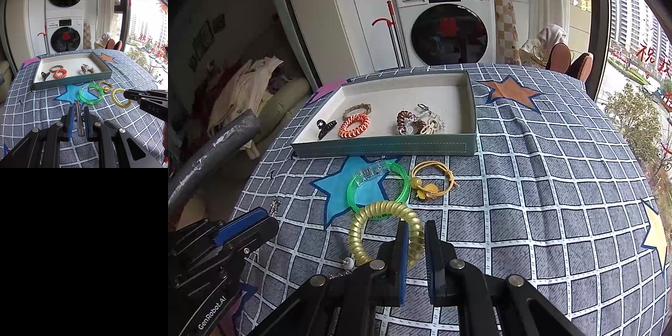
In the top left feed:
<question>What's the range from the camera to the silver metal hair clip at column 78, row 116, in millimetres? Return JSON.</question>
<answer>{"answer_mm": 108}</answer>
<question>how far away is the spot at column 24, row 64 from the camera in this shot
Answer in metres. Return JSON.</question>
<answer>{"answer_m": 0.400}</answer>
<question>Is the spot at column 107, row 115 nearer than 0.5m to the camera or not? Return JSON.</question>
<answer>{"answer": true}</answer>
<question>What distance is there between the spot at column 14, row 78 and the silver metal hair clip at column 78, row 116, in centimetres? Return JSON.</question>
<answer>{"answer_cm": 39.3}</answer>
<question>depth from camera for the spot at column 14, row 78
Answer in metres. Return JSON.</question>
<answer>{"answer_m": 0.290}</answer>
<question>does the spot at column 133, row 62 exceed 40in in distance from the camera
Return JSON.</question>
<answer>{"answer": false}</answer>
